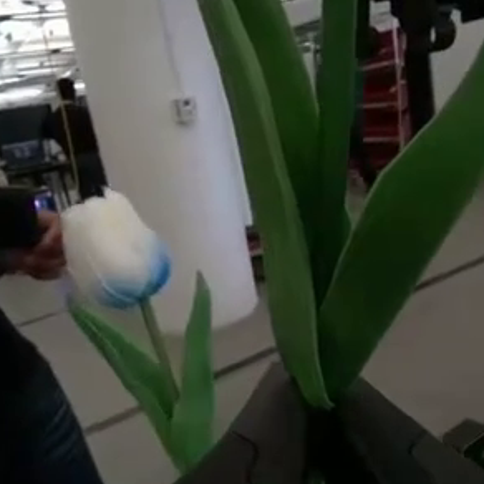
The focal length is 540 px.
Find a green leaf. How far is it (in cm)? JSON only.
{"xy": [431, 179], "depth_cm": 9.2}
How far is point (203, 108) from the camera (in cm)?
253.6
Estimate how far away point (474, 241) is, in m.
3.730
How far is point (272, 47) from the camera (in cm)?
9.7
